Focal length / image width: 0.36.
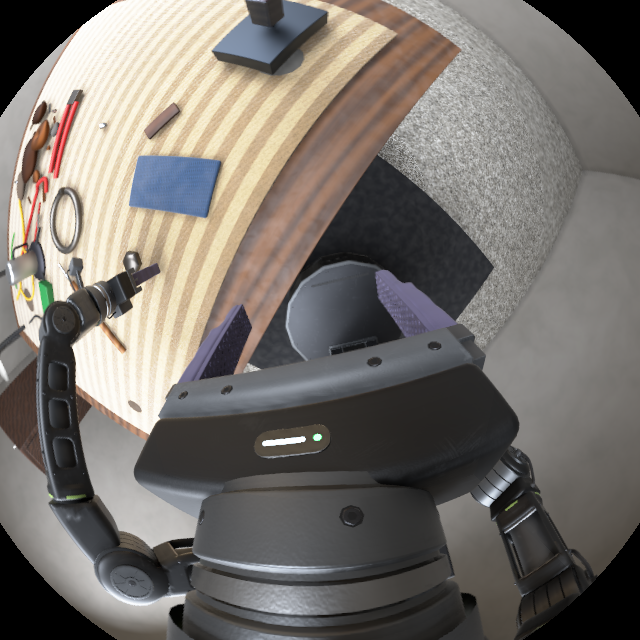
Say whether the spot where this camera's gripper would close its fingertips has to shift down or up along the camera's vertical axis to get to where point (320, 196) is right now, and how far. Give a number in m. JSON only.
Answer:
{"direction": "up", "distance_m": 0.220}

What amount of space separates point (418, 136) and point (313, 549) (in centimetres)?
140.0

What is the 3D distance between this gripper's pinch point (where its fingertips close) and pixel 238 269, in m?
0.33

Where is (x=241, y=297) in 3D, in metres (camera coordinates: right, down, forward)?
(-0.173, -0.050, 0.482)

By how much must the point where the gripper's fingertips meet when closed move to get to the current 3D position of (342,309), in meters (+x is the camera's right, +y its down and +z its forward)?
(0.108, -0.031, 0.830)

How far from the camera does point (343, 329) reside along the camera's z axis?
1.06 meters

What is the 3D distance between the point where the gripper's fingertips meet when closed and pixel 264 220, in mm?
304

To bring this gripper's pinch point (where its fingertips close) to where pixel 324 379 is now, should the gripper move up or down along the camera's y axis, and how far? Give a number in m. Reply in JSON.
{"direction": "down", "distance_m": 0.034}

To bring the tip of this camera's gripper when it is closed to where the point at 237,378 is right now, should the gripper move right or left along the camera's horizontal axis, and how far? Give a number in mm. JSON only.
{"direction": "left", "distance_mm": 22}

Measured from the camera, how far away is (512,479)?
221mm

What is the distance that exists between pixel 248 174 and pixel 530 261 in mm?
1931

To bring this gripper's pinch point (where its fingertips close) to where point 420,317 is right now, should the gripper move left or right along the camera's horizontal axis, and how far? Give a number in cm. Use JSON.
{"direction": "right", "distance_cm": 5.6}

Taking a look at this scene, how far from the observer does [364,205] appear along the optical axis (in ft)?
3.38

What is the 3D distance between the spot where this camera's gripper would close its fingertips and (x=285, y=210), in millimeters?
299

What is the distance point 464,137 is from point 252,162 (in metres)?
1.31

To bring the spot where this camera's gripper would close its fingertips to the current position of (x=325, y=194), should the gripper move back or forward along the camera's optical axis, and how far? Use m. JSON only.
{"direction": "forward", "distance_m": 0.207}

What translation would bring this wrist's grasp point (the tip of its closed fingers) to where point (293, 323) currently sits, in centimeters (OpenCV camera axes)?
(-11.3, 3.2, 85.3)

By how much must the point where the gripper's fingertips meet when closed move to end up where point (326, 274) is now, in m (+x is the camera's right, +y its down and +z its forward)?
(0.035, -0.174, 0.753)

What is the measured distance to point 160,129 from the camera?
0.893ft

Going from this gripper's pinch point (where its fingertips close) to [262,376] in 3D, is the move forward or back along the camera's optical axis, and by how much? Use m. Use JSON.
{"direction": "back", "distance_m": 0.110}
